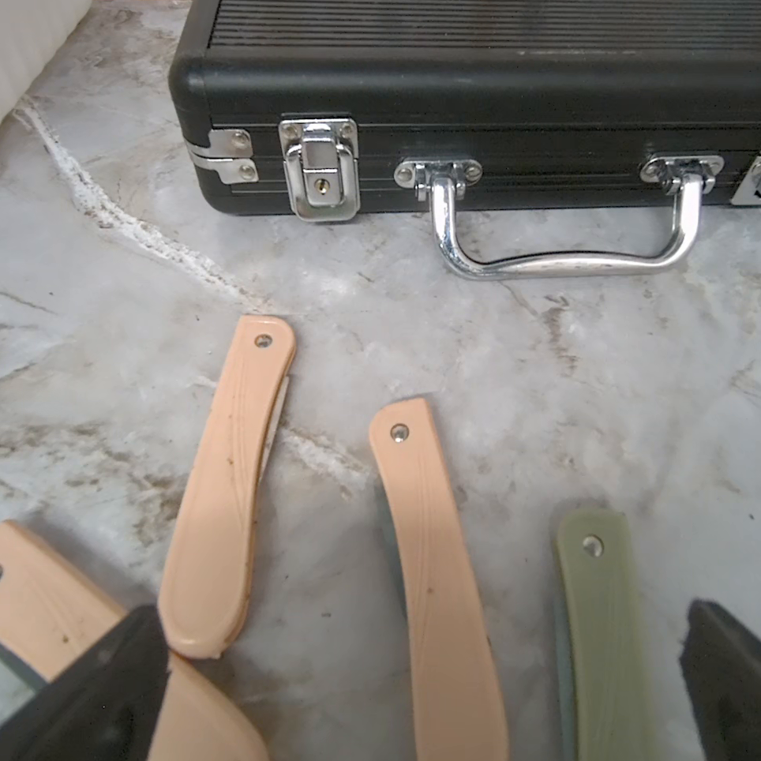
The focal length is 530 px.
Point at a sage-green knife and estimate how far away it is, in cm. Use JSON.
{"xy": [595, 661], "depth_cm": 13.5}
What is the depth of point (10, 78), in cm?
25.4
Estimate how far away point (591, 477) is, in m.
0.173
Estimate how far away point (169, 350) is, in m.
0.191
